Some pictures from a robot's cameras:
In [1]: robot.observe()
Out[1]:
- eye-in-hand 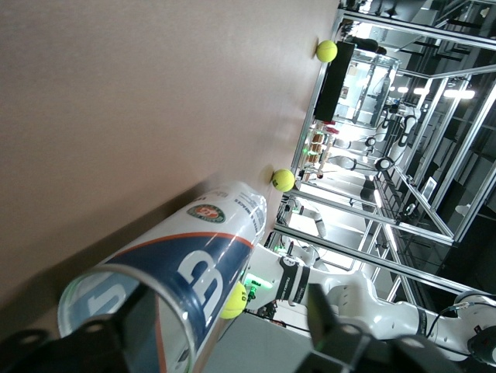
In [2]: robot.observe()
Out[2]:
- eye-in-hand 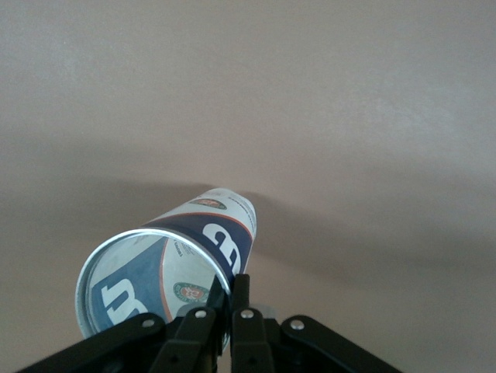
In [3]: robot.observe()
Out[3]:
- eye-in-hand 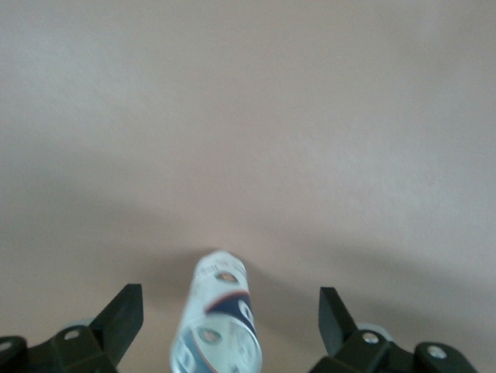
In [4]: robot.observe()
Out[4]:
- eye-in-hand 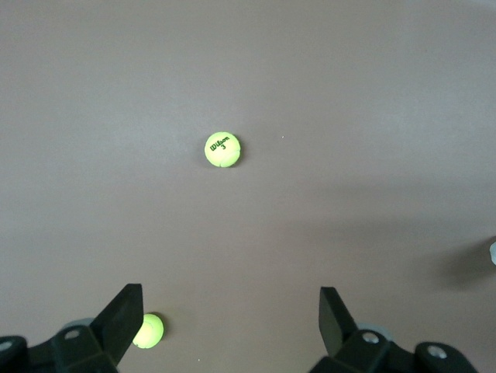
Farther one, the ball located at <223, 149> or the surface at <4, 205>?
surface at <4, 205>
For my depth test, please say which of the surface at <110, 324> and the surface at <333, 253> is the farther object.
surface at <333, 253>
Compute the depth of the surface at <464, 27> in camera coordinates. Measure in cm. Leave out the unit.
57.2
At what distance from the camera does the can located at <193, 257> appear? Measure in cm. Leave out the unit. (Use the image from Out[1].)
17.2
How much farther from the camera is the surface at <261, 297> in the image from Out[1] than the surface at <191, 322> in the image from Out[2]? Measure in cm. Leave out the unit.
75.8
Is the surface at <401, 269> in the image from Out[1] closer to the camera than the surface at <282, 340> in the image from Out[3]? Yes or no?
No.
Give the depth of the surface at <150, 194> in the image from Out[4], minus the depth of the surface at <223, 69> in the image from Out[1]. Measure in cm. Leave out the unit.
37.1
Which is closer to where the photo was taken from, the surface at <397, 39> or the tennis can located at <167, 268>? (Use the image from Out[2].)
tennis can located at <167, 268>
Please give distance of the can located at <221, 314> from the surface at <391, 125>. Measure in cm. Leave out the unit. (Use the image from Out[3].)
36.9
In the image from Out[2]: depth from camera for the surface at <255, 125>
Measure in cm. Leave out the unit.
35.7
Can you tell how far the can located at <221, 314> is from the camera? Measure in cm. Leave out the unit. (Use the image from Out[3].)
27.1
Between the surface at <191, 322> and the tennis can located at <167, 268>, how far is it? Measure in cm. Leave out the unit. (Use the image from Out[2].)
9.2
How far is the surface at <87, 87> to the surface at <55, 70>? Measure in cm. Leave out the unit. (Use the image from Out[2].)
3.9
